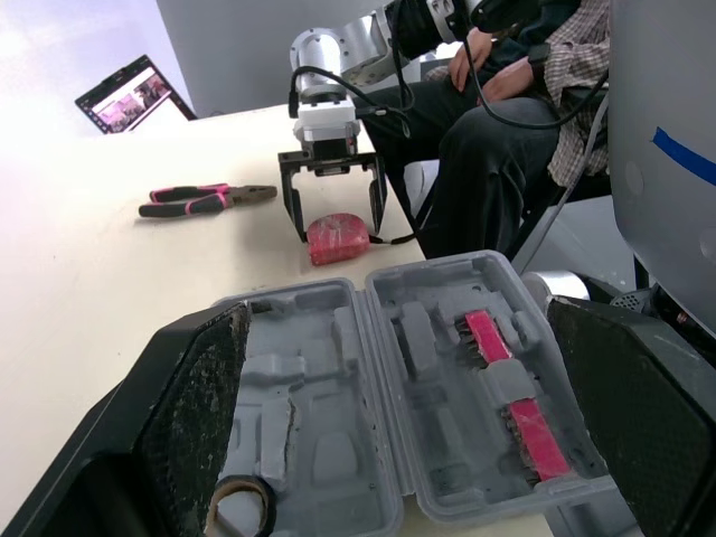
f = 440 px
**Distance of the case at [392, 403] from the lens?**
267 mm

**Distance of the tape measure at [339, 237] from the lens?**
399 mm

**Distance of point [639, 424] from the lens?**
71 mm

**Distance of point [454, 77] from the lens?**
1042 mm

